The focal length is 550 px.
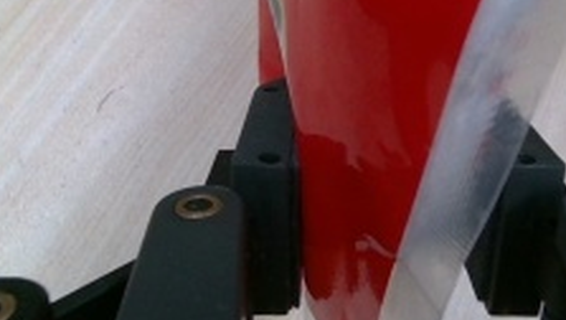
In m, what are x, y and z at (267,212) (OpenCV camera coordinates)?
(-0.002, 0.008, 0.085)

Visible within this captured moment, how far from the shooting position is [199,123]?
0.19 metres

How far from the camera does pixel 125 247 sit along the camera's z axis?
174 mm

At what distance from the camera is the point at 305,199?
88 millimetres

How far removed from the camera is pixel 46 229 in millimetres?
174

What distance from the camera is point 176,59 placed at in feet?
0.66

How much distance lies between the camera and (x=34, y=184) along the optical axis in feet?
0.59

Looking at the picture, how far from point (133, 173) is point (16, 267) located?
4.2 cm

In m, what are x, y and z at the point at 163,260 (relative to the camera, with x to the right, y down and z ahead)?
(-0.014, 0.012, 0.068)

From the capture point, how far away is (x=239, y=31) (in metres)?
0.21

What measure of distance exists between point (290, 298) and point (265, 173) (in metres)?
0.02

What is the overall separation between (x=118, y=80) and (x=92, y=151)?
0.03m

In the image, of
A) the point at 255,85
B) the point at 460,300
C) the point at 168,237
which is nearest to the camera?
the point at 168,237

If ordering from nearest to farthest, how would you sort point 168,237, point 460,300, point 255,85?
point 168,237 < point 460,300 < point 255,85

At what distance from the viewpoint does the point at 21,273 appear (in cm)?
16.9

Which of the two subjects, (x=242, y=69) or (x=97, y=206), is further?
(x=242, y=69)

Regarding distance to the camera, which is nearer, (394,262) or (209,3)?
(394,262)

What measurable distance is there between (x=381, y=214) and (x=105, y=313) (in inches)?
1.54

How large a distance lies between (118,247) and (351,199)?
0.11 m

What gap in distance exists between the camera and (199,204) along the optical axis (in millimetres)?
81

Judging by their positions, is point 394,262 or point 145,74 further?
point 145,74

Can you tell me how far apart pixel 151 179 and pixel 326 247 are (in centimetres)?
10.7

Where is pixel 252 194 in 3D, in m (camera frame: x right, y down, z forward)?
(-0.004, 0.005, 0.085)
